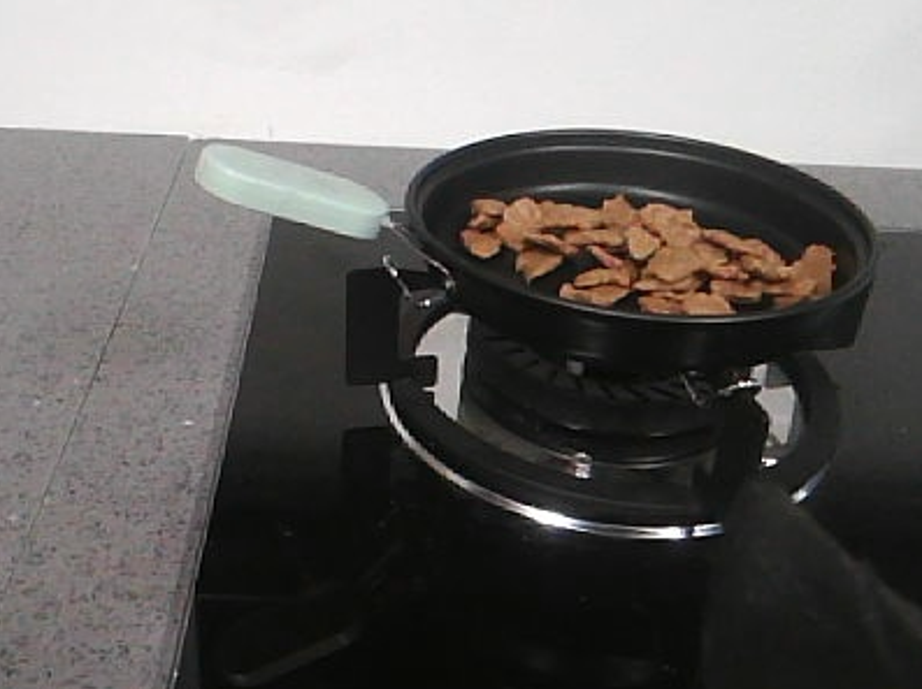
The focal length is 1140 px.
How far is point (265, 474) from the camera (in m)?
0.416
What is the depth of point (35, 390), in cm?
46.1
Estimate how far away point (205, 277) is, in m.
0.548
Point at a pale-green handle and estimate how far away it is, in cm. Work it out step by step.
Location: (263, 182)
Edges: (199, 164), (386, 218)
Apparent span = sqrt((386 - 199)^2 + (218 - 164)^2) = 195 px
True span: about 6.3 cm
Depth = focal length * true span / apparent span = 1140 * 6.3 / 195 = 36.8 cm
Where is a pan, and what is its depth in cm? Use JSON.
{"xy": [748, 193], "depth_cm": 46.9}
